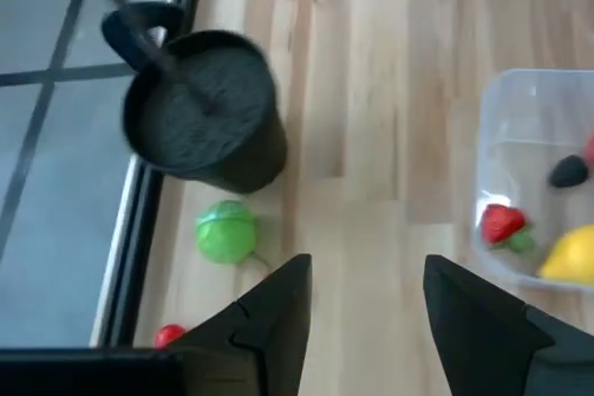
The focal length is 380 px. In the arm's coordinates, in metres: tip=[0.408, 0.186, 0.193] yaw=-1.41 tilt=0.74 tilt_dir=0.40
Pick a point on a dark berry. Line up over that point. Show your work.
Dark berry: pixel (569, 174)
Going straight down, the gripper lands at: (410, 323)
Offset right in the image ~ 0.123 m
Offset up in the image ~ 0.102 m
Image right, in the arm's axes = (cos(yaw), sin(yaw)) = (cos(-1.41), sin(-1.41)) = (0.160, -0.987)
Image up, in the arm's axes = (-sin(yaw), cos(yaw)) = (0.987, 0.160)
Move = offset right * image right + offset up * image up = 0.123 * (0.160, -0.987) + 0.102 * (0.987, 0.160) = (0.120, -0.105) m
Goal = tip + move = (0.408, 0.186) + (0.120, -0.105) = (0.528, 0.081) m
Length of the move = sqrt(0.120**2 + (-0.105)**2) = 0.159 m
Lined up before moving (within 0.02 m)? 0.159 >= 0.02, so no
